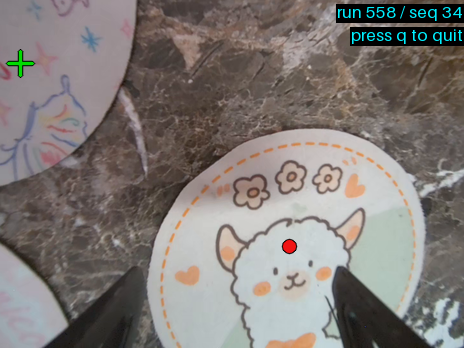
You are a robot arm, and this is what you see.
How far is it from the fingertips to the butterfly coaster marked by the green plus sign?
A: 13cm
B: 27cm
A
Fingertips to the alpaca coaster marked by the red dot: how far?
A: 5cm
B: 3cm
A
